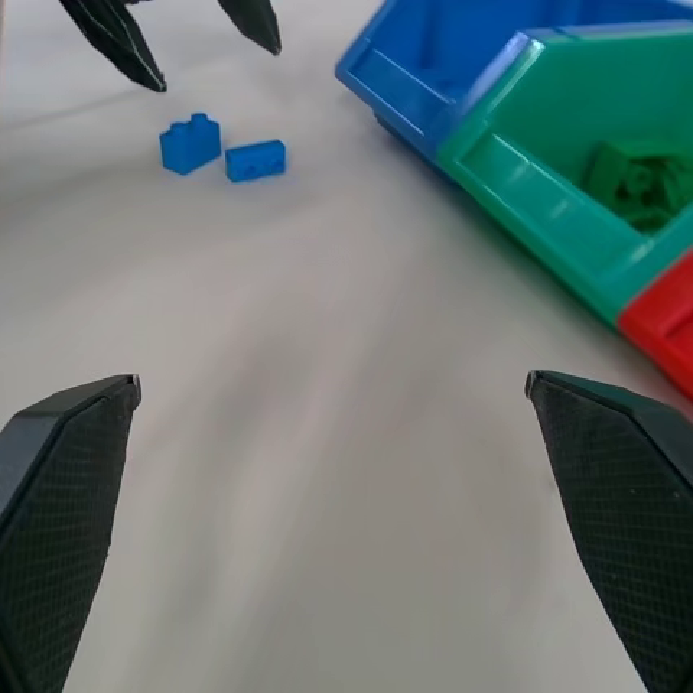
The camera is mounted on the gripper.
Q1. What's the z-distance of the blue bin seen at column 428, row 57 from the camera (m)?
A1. Approximately 0.344 m.

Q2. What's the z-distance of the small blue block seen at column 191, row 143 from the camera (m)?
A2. Approximately 0.291 m.

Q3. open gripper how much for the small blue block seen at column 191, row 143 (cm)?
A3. Approximately 2.4 cm.

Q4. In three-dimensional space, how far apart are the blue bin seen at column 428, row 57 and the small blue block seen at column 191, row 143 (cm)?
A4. Approximately 15.9 cm.

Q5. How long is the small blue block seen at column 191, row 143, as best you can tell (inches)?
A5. Approximately 1.4 in.

